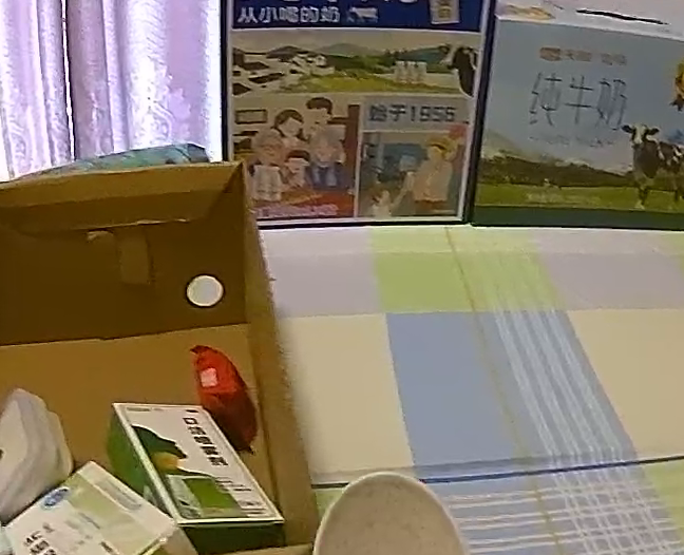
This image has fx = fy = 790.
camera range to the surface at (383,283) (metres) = 0.64
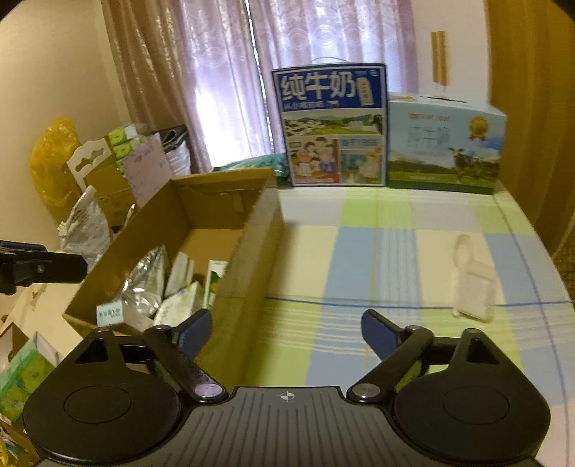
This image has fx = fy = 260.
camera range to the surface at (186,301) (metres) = 0.34
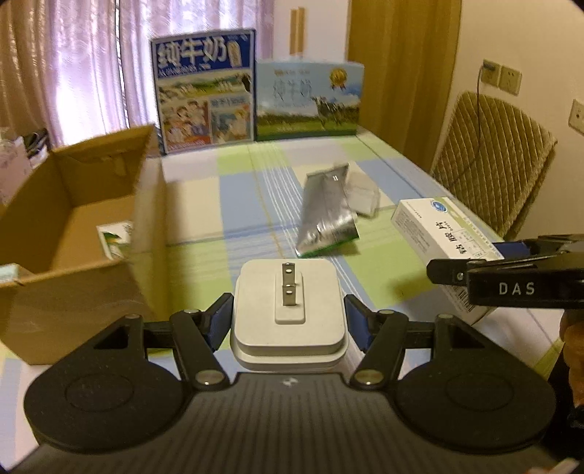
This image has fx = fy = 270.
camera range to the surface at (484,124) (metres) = 0.70
